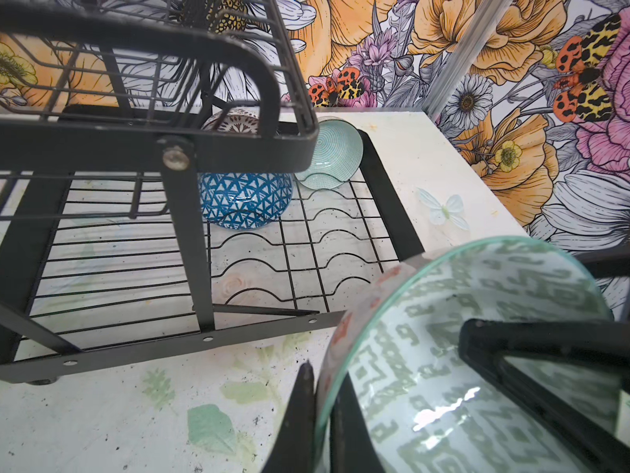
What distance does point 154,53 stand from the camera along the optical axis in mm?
71

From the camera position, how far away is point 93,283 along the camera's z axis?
0.286 m

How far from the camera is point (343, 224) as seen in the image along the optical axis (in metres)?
0.393

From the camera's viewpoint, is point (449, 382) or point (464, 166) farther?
point (464, 166)

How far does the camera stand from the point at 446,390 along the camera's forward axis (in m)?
0.130

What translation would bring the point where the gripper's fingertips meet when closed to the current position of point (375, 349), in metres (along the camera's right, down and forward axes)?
(0.026, 0.000, 0.026)

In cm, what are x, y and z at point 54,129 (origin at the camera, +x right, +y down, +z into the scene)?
(-7.8, -3.0, 8.1)

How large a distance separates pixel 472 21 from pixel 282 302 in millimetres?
705

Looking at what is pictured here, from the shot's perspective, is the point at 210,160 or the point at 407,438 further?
the point at 407,438

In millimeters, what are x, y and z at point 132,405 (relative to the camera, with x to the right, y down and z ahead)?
(-163, 141, 248)

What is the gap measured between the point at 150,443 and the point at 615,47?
0.808m

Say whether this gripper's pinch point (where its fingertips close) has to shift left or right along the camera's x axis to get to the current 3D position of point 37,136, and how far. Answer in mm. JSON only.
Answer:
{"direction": "left", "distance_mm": 85}

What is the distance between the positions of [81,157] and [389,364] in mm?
140

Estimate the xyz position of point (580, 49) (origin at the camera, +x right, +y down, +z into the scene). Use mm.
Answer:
(479, -314, 451)

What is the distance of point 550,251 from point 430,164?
521mm

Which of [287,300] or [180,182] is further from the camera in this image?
[287,300]

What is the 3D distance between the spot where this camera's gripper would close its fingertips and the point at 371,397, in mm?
39

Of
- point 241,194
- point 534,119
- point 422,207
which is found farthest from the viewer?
point 534,119

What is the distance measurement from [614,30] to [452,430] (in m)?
0.656

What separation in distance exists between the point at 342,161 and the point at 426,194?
19.3cm

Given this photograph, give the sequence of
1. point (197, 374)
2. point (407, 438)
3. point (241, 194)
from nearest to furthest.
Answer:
1. point (407, 438)
2. point (197, 374)
3. point (241, 194)

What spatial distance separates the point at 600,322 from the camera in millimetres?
84

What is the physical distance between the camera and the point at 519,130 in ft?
1.842

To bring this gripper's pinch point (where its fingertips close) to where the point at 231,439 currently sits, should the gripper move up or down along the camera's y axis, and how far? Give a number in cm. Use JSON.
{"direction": "down", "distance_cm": 12.5}

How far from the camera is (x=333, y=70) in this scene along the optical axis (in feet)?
1.810

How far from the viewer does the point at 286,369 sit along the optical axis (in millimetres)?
292

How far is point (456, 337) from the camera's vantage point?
13.1cm
